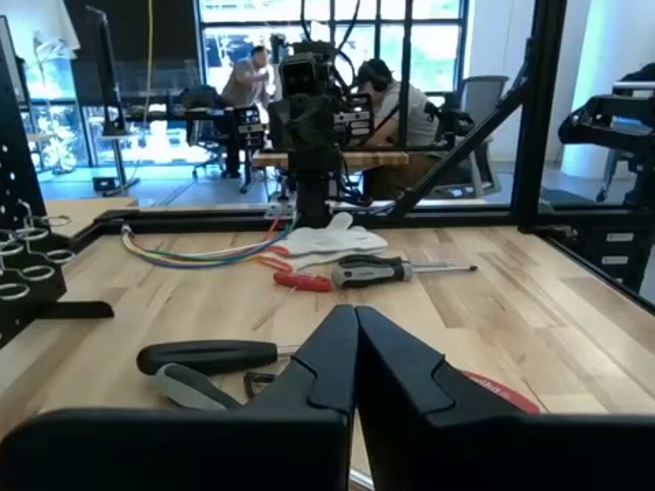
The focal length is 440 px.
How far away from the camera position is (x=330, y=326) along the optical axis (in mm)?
92

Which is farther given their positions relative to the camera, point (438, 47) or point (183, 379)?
point (438, 47)

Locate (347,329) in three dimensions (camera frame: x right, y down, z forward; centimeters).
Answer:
(0.4, 1.7, 8.9)

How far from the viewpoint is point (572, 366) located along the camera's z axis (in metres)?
0.392

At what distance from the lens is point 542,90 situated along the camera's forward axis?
2.309ft

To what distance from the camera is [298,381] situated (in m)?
0.067

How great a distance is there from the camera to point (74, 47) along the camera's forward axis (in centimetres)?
375.4

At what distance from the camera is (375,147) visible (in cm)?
185.4

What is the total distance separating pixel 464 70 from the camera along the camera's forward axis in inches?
158.52

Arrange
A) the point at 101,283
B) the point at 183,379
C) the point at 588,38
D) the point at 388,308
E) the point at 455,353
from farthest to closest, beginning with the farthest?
1. the point at 588,38
2. the point at 101,283
3. the point at 388,308
4. the point at 455,353
5. the point at 183,379

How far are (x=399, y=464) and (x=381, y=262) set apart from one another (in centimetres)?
50.9

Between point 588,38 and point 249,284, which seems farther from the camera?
point 588,38

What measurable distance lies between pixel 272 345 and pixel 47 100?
4.478 metres

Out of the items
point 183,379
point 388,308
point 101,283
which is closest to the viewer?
point 183,379

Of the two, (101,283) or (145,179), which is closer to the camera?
(101,283)

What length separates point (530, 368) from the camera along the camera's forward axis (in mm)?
391

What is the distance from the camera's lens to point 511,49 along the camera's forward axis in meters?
3.951

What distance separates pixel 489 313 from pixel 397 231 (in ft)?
0.947

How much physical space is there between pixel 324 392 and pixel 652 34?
4.552 meters

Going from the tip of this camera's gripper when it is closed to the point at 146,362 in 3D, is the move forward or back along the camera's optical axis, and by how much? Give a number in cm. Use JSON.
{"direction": "forward", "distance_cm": 26.2}

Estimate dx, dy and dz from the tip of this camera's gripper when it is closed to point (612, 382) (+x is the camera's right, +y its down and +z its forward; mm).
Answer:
(231, 94, 262)

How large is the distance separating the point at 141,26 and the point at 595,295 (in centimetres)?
424.7

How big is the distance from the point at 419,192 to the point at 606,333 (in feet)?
1.344

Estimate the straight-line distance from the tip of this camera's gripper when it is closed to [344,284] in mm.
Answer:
430

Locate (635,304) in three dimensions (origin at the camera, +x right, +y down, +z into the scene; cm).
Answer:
(33.7, 6.5, 49.1)

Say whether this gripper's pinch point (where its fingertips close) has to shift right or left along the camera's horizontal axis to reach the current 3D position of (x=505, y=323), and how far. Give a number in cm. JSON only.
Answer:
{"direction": "right", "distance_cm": 17.6}

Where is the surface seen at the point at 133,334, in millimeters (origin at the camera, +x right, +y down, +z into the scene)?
(-201, 92, 448)
